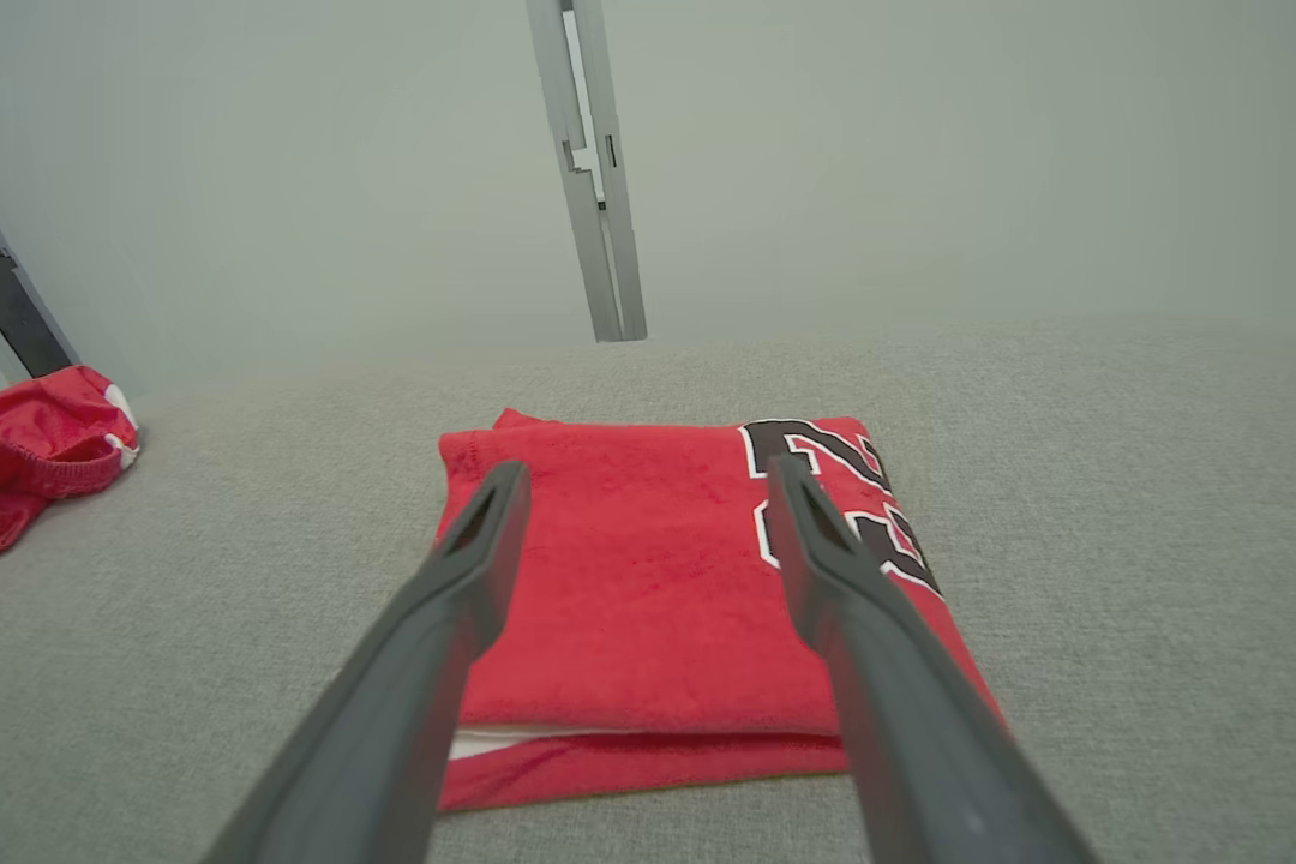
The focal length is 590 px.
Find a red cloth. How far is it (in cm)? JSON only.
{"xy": [652, 652], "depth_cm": 20.0}
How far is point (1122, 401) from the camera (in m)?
0.326
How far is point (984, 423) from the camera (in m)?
0.323
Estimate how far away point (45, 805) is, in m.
0.227
